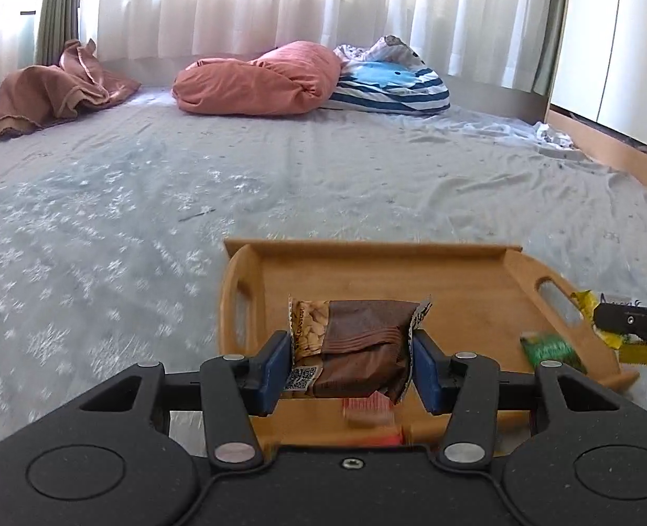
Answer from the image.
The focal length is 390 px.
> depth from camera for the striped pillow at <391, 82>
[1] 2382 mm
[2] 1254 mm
2
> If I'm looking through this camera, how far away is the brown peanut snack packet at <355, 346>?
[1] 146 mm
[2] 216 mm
1
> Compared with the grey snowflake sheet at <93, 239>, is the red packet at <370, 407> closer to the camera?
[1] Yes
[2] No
1
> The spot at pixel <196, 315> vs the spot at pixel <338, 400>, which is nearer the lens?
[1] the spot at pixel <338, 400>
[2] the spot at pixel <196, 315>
1
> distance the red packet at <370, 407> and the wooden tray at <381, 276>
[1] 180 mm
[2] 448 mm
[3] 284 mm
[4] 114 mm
1
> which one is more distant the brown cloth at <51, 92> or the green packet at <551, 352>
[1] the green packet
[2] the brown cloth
2
